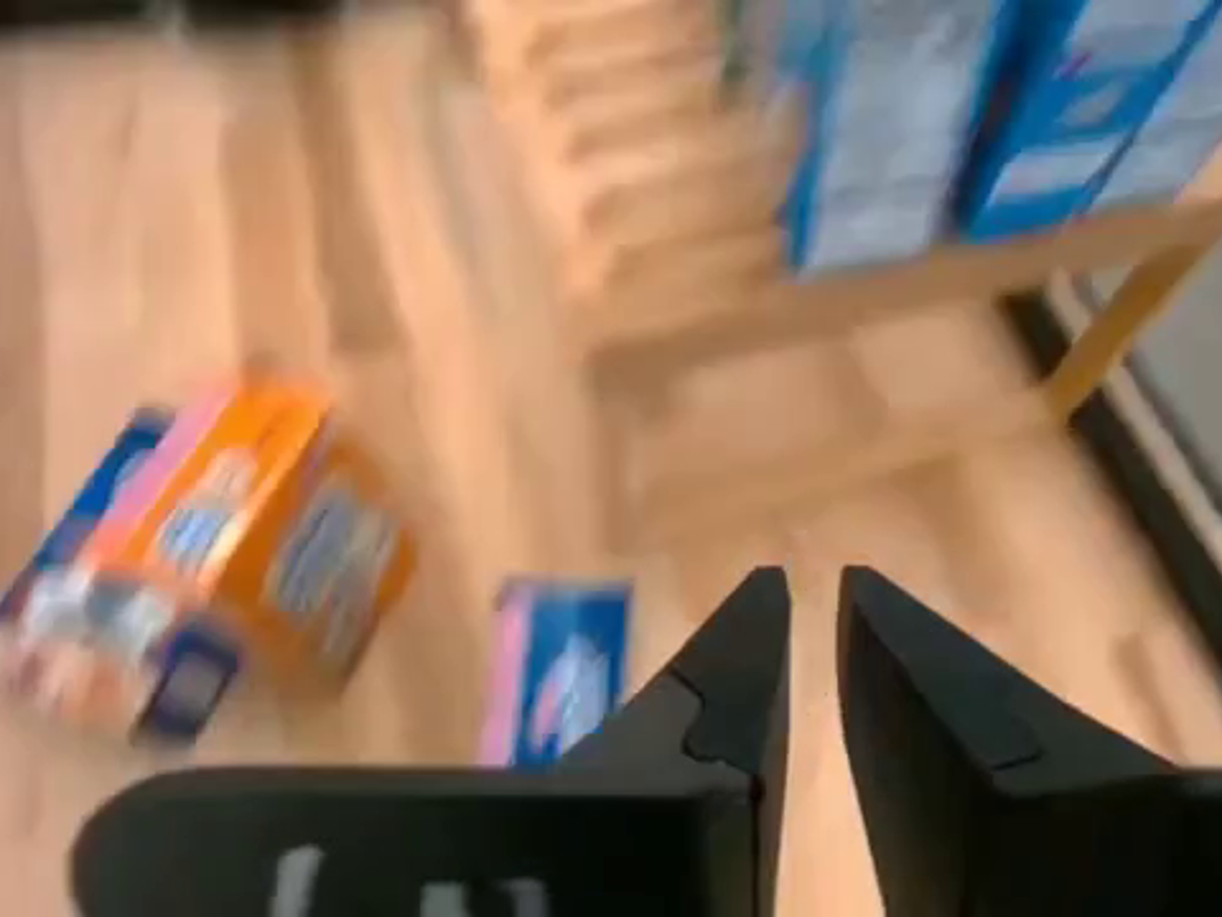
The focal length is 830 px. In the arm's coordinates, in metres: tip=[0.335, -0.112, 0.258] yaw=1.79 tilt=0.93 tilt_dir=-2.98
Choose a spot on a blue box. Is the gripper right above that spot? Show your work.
Blue box: pixel (1101, 47)
Going straight down, the gripper lands at: (716, 860)
Gap right in the picture ≈ 0.077 m
Gap up in the picture ≈ 0.146 m
Picture right, in the arm's axes = (cos(yaw), sin(yaw)) = (cos(1.79), sin(1.79)) = (-0.217, 0.976)
Picture up, in the arm's axes = (-sin(yaw), cos(yaw)) = (-0.976, -0.217)
Move = gap right * picture right + gap up * picture up = 0.077 * (-0.217, 0.976) + 0.146 * (-0.976, -0.217) = (-0.159, 0.043) m
Target = tip + move = (0.335, -0.112) + (-0.159, 0.043) = (0.176, -0.069) m
Distance to move = sqrt((-0.159)^2 + 0.043^2) = 0.165 m
Lined up (within 0.02 m)? 0.165 >= 0.02, so no
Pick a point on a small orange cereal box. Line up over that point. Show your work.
Small orange cereal box: pixel (248, 526)
Going straight down, the gripper lands at: (716, 860)
Gap right in the picture ≈ -0.150 m
Gap up in the picture ≈ 0.074 m
Picture right, in the arm's axes = (cos(yaw), sin(yaw)) = (cos(1.79), sin(1.79)) = (-0.217, 0.976)
Picture up, in the arm's axes = (-sin(yaw), cos(yaw)) = (-0.976, -0.217)
Move = gap right * picture right + gap up * picture up = -0.150 * (-0.217, 0.976) + 0.074 * (-0.976, -0.217) = (-0.040, -0.162) m
Target = tip + move = (0.335, -0.112) + (-0.040, -0.162) = (0.295, -0.274) m
Distance to move = sqrt((-0.040)^2 + (-0.162)^2) = 0.167 m
Lined up before the move (within 0.02 m)? 0.167 >= 0.02, so no
